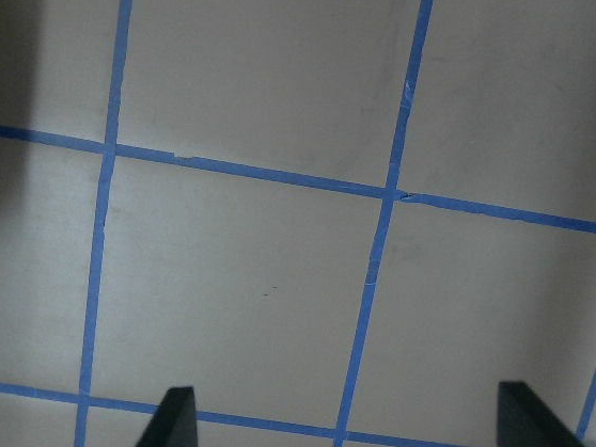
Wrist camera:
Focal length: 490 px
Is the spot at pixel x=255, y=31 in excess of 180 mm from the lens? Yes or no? yes
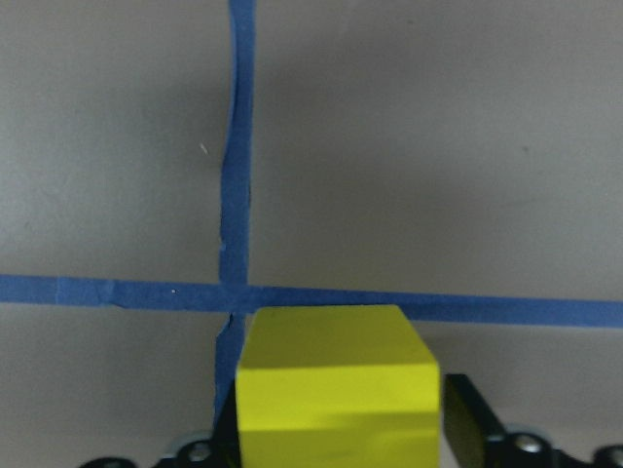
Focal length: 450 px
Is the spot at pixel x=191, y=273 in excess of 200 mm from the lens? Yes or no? no
